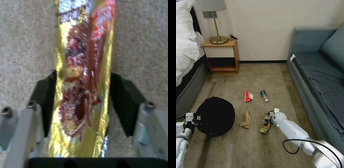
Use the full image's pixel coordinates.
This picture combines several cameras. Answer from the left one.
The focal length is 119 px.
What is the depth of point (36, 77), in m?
0.158
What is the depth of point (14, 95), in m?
0.168
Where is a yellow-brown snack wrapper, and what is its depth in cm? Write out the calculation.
Pixel: (83, 73)
Endpoints: (56, 74), (110, 75)
Size in pixels = sqrt((110 - 56)^2 + (75 - 74)^2) = 54 px
True size: about 5.3 cm
Depth = focal length * true size / size in pixels = 119 * 5.3 / 54 = 11.7 cm
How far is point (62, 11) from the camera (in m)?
0.122
